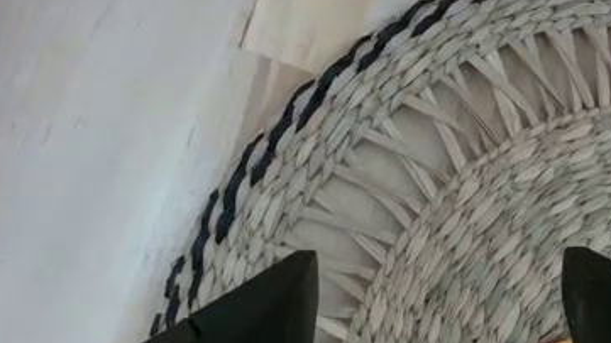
So how far away from us is pixel 366,195 in this picture? Use a full sentence.
In this image, the depth of pixel 366,195 is roughly 191 mm.

So how far away from us is pixel 144,257 in this picture? Use a full sentence.
In this image, the depth of pixel 144,257 is roughly 192 mm.

So how far away from us is pixel 92,220 in this picture? Use a full sentence.
In this image, the depth of pixel 92,220 is roughly 195 mm.

So how far away from us is pixel 469,338 in this picture? Use a full sentence.
In this image, the depth of pixel 469,338 is roughly 182 mm.

So how far away from us is pixel 207,51 in this picture? Use a full sentence.
In this image, the depth of pixel 207,51 is roughly 203 mm.

So how far away from us is pixel 193,151 in this picture? Use a full sentence.
In this image, the depth of pixel 193,151 is roughly 198 mm.

Estimate the camera's range to pixel 413,249. Use a full sentence.
From the lens, pixel 413,249 is about 187 mm away.

